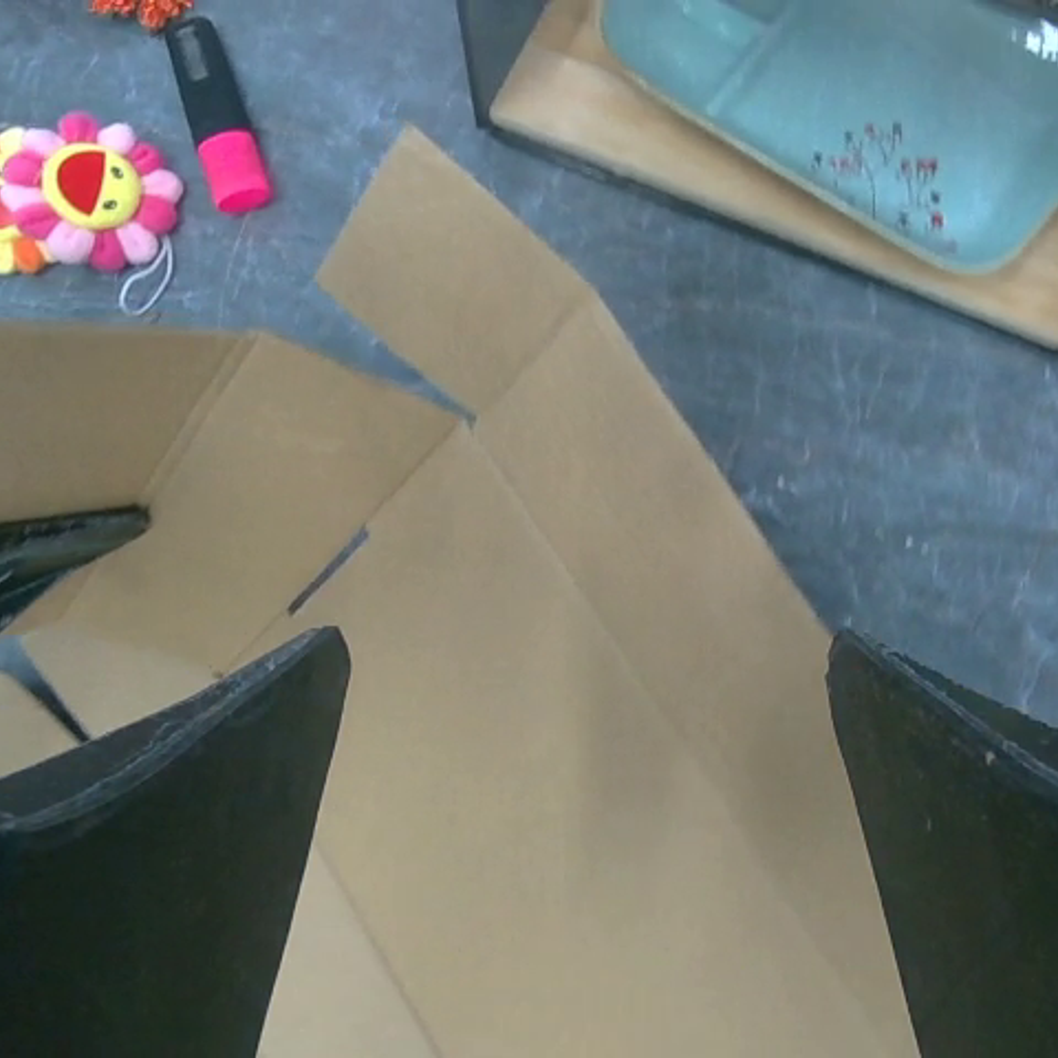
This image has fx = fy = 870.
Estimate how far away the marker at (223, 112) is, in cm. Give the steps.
Actual size: about 2.7 cm
Edges: (189, 124), (243, 106)
Size in pixels = sqrt((243 - 189)^2 + (124 - 106)^2) = 57 px
Depth = focal length * actual size / size in pixels = 870 * 2.7 / 57 = 41.2 cm
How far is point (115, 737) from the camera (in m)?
0.097
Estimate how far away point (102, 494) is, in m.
0.248
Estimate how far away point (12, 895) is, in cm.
6.5
